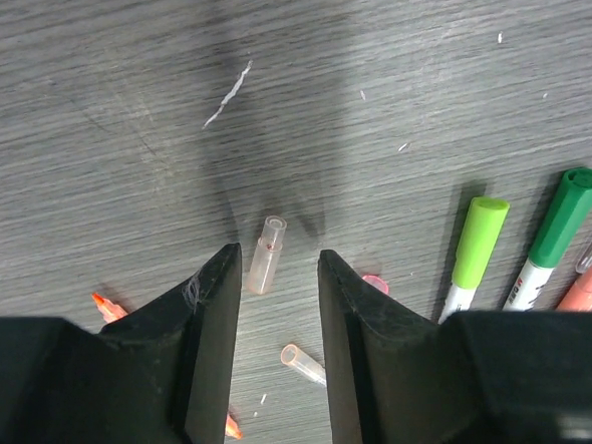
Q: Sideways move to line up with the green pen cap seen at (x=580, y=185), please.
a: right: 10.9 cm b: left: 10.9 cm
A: a
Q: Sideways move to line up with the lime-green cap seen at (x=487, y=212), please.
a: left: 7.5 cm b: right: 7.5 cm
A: b
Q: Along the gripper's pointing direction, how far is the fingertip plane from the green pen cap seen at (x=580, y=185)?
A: 1.2 cm
